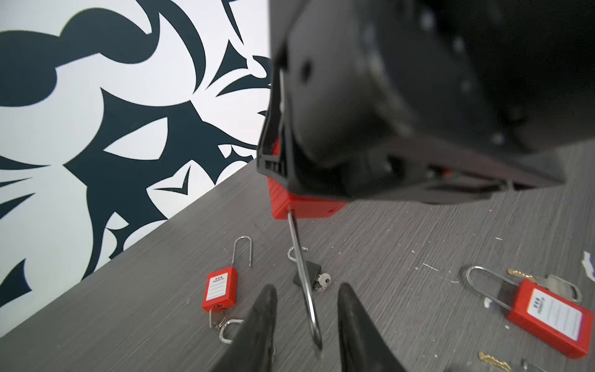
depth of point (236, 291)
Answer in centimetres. Its depth is about 30.1 cm.
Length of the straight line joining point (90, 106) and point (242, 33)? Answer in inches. Roughly 12.6 in in a straight line.
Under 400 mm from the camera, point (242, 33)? no
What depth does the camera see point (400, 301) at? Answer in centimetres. Its depth is about 24.2 cm.
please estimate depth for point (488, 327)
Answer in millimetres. Close to 207 mm.
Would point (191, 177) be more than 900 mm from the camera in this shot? no
